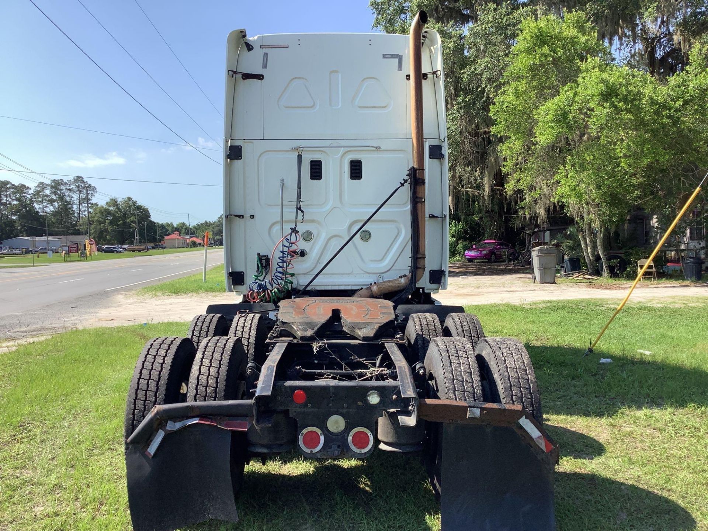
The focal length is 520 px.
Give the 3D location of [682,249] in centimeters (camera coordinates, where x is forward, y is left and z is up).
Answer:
(1798, -1143, 56)

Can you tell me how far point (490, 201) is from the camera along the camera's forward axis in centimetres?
2578

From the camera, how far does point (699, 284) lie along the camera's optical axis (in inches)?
617

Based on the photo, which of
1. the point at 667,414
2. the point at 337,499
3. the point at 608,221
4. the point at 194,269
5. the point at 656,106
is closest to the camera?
the point at 337,499

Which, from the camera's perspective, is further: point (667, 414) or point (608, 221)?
point (608, 221)

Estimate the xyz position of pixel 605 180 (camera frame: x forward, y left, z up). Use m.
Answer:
(15.28, -7.43, 2.52)

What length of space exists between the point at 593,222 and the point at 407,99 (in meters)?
14.1

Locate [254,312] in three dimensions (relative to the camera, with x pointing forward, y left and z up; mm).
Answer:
(4676, 896, -429)

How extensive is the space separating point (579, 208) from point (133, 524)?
710 inches

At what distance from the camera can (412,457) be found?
3.99 metres

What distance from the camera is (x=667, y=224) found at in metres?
16.8

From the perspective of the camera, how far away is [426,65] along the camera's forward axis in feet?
17.1

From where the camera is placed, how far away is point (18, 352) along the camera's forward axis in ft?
24.9

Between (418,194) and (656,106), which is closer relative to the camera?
(418,194)

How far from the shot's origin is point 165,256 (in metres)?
56.9

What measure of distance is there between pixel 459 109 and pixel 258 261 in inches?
669

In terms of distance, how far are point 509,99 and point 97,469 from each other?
623 inches

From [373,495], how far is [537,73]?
15.8 meters

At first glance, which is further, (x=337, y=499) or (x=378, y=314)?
(x=378, y=314)

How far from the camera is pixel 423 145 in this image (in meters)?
5.04

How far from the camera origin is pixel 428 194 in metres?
5.21

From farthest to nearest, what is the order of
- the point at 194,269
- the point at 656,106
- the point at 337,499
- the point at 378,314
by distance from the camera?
1. the point at 194,269
2. the point at 656,106
3. the point at 378,314
4. the point at 337,499

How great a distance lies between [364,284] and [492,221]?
2510 cm
